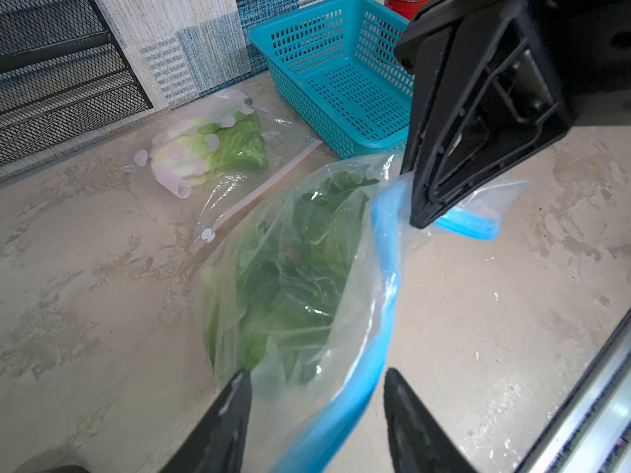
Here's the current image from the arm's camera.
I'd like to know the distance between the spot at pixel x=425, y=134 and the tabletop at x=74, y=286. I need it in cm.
Around 44.5cm.

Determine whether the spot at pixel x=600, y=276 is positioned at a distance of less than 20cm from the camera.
Nope

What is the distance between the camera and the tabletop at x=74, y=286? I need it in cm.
It's 35.0cm away.

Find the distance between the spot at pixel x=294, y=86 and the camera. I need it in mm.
Looks like 428mm.

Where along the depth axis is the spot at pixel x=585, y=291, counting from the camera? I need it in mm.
Somewhere near 343mm.

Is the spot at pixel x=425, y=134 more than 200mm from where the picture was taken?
Nope

